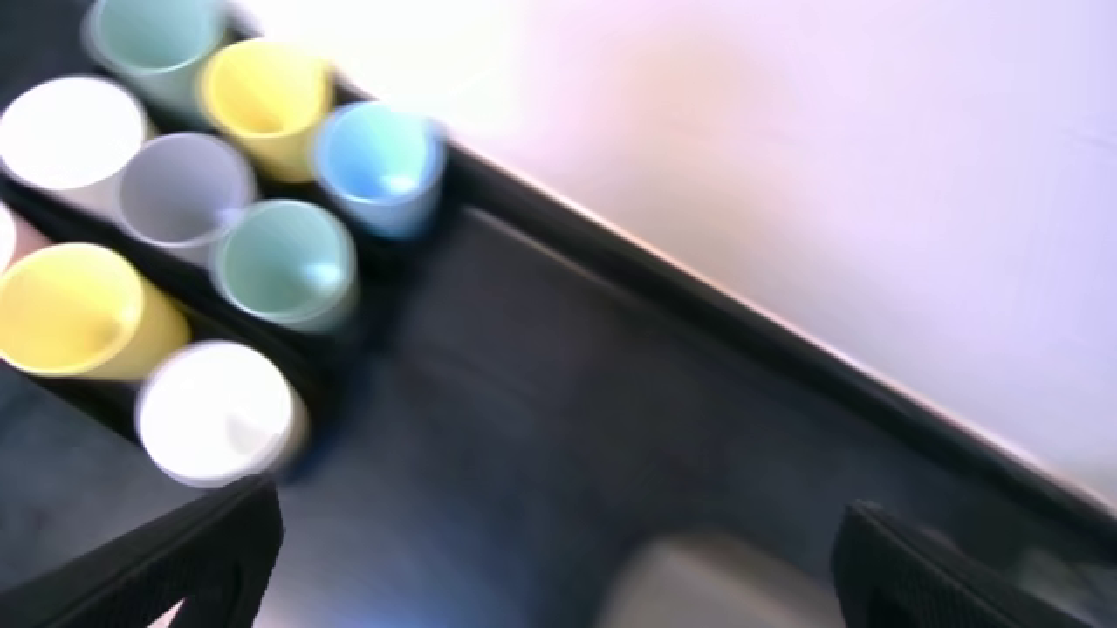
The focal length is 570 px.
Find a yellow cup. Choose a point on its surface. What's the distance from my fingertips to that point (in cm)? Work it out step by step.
Where the fingertips would meet: at (557, 522), depth ≈ 9.7 cm
Yellow cup: at (91, 323), depth ≈ 32.9 cm
Forward = object depth - fingertip depth = 32.9 - 9.7 = 23.2 cm
Right of the fingertips ≈ -27.0 cm
Down from the fingertips ≈ -3.2 cm
Straight-line distance = sqrt(forward^2 + right^2 + down^2) = sqrt(23.2^2 + (-27.0)^2 + (-3.2)^2) = 35.7 cm
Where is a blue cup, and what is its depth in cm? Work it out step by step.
Location: (377, 145)
Opposite edges: (315, 147), (439, 189)
Size in the image = sqrt((439 - 315)^2 + (189 - 147)^2) = 131 px
Actual size ≈ 7.7 cm
Distance from the camera = focal length * actual size / size in the image = 570 * 7.7 / 131 = 33.5 cm
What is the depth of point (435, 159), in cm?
35.3
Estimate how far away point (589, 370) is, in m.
0.423
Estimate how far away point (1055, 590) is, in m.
0.372
